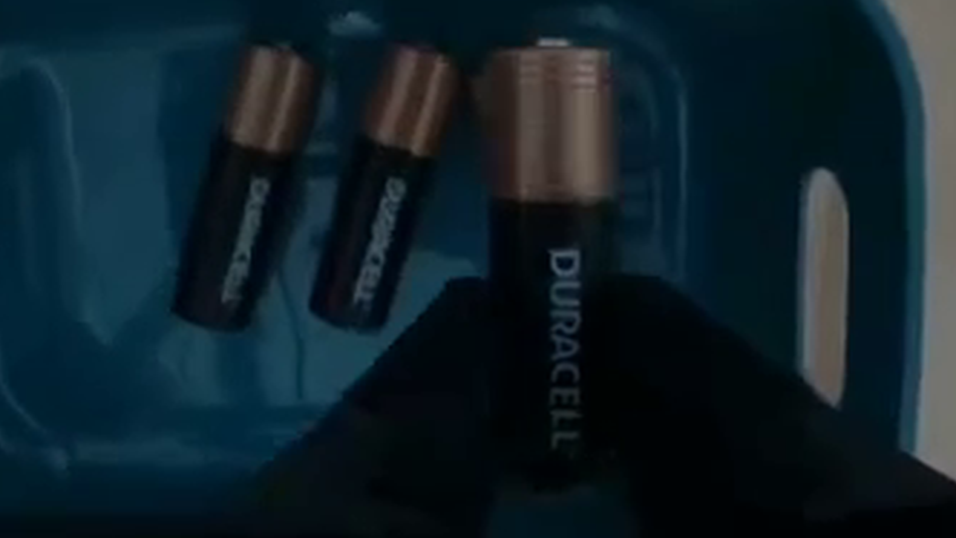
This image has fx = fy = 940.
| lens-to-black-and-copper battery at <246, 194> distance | 0.151 metres |
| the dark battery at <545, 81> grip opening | 0.013 metres |
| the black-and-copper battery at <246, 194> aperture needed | 0.014 metres |
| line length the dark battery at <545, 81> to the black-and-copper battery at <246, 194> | 0.071 metres |
